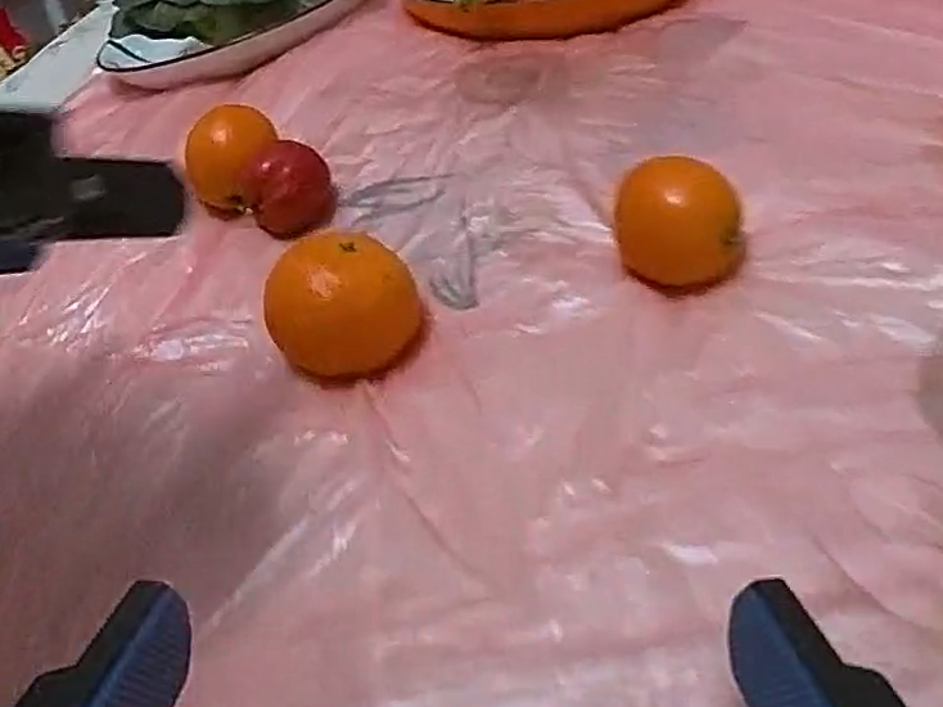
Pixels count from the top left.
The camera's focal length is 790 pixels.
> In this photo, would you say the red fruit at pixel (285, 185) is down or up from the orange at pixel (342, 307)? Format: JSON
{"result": "up"}
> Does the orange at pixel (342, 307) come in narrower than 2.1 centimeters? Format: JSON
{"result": false}
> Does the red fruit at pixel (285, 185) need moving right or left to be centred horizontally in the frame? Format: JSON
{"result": "right"}
